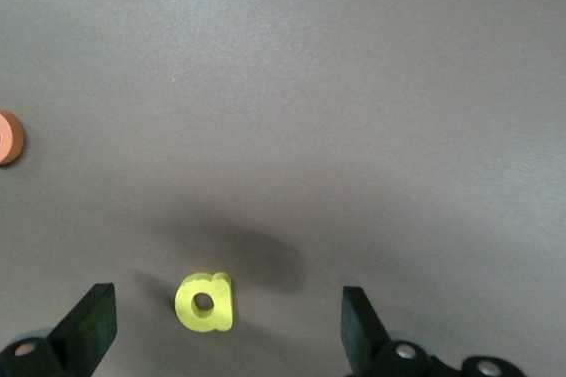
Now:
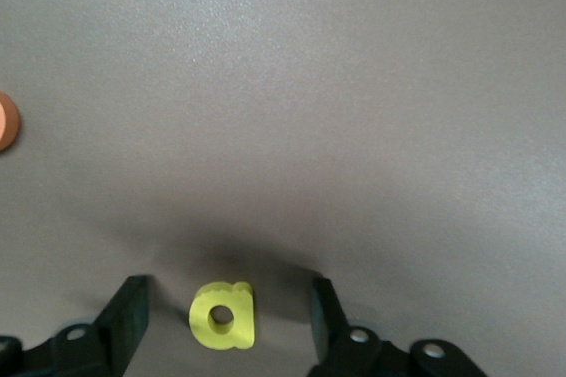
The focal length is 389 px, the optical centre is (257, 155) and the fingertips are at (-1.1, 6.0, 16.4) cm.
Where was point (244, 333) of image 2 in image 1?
[223, 317]
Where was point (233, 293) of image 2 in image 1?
[212, 282]
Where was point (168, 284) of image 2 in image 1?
[157, 274]
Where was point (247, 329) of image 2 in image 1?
[226, 313]
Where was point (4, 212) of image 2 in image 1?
[13, 216]
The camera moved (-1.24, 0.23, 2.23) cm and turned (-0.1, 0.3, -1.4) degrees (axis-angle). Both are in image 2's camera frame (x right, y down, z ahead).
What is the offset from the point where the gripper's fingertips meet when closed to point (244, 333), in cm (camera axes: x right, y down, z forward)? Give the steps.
Match in image 1: (223, 317)
Lens distortion: small
Corrected for the turn = (223, 317) rotated by (0.1, -0.3, 1.4) degrees = (217, 315)
Shift in x = 217 - 244 = -27 px
Pixels from centre = 217 - 257 = -40 px
Depth = (focal length * move right - pixels from centre * move ahead) / shift = (389 * (-1.24) - (-40) * 2.23) / (-27) = (-482.36 - (-89.2)) / (-27) = -393.16 / (-27) = 14.6 cm
Right of the camera = (x - centre x) * depth / focal length = (244 - 257) * 14.6 / 389 = -0.5 cm
Down from the camera = (y - centre y) * depth / focal length = (333 - 155) * 14.6 / 389 = 6.7 cm
Offset = (right, down, depth) - fingertips = (-0.5, 6.7, 14.6) - (-1.1, 6.0, 16.4) = (0.6, 0.7, -1.8) cm
Between the fingers? yes
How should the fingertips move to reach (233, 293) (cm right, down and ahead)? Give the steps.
Match in image 1: (212, 282)
Lens distortion: small
Corrected for the turn = (212, 282) rotated by (0.1, -0.3, 1.4) degrees = (207, 280)
Shift in x = 207 - 233 = -26 px
Pixels from centre = 207 - 257 = -50 px
Depth = (focal length * move right - pixels from centre * move ahead) / shift = (389 * (-1.24) - (-50) * 2.23) / (-26) = (-482.36 - (-111.5)) / (-26) = -370.86 / (-26) = 14.3 cm
Right of the camera = (x - centre x) * depth / focal length = (233 - 257) * 14.3 / 389 = -0.9 cm
Down from the camera = (y - centre y) * depth / focal length = (293 - 155) * 14.3 / 389 = 5.1 cm
Offset = (right, down, depth) - fingertips = (-0.9, 5.1, 14.3) - (-1.1, 6.0, 16.4) = (0.2, -0.9, -2.1) cm
Between the fingers? maybe
